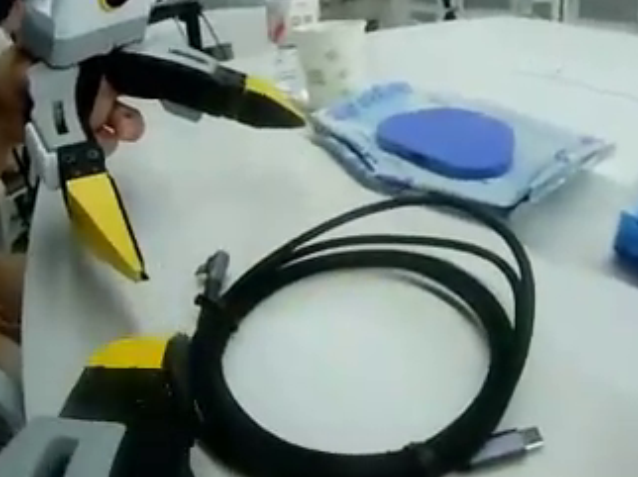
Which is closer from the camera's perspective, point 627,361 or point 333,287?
point 627,361

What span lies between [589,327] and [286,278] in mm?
132

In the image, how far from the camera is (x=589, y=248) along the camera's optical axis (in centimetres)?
17.7

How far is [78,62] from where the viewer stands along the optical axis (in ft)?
0.656

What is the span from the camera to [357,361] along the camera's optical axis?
0.508 feet

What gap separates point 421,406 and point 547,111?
1.026 ft

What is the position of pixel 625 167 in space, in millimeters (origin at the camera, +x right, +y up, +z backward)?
(207, 42, -229)

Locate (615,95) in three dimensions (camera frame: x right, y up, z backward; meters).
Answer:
(0.314, 0.146, -0.349)

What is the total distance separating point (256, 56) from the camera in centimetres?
69.9

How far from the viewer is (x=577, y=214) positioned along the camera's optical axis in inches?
7.90

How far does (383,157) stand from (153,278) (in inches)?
6.59

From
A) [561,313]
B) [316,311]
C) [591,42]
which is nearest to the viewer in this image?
[561,313]

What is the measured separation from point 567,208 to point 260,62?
57.4 cm

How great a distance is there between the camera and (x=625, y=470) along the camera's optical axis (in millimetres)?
91

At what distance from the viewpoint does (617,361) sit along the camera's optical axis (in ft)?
0.405

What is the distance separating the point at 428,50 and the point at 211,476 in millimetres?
640

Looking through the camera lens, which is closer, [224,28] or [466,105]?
[466,105]

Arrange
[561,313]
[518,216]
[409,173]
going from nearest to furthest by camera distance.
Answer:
[561,313] < [518,216] < [409,173]

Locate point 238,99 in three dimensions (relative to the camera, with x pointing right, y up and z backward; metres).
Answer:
(-0.054, 0.085, -0.256)

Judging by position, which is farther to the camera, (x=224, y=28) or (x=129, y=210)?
(x=224, y=28)

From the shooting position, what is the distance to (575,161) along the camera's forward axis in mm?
198

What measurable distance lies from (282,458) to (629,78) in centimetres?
57.0

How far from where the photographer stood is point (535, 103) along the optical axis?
350mm
